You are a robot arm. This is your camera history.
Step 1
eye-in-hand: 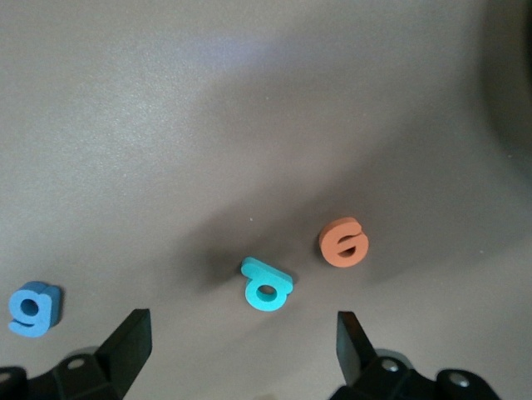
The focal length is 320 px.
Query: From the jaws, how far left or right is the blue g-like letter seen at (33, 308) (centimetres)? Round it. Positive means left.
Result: 13
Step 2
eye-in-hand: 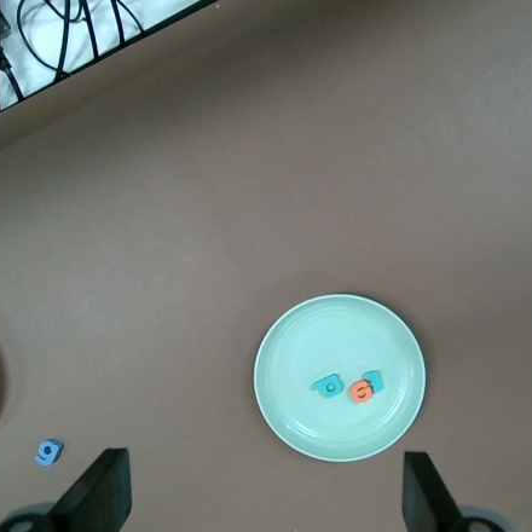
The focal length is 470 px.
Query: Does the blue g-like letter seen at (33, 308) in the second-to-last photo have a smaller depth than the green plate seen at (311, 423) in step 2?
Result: Yes.
